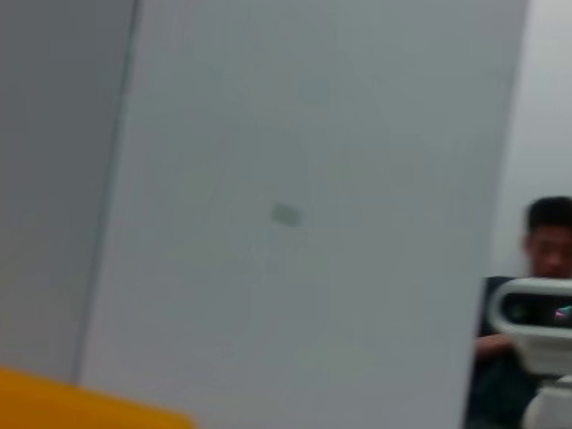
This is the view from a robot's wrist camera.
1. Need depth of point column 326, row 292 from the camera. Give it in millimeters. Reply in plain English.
Point column 326, row 292 appears at a camera distance of 904 mm.
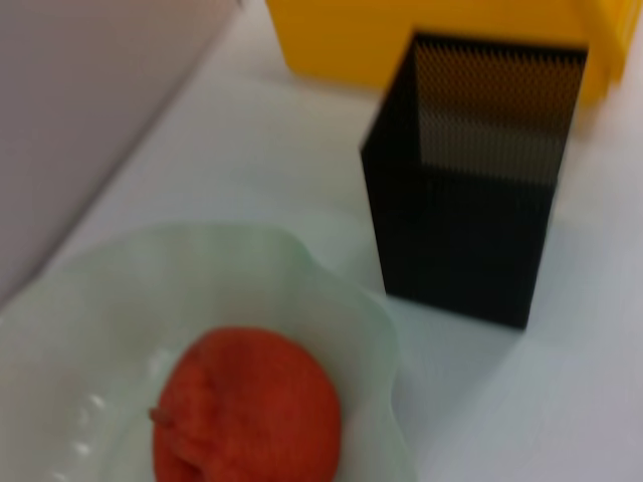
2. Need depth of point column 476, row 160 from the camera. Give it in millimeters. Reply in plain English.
Point column 476, row 160 appears at a camera distance of 309 mm.
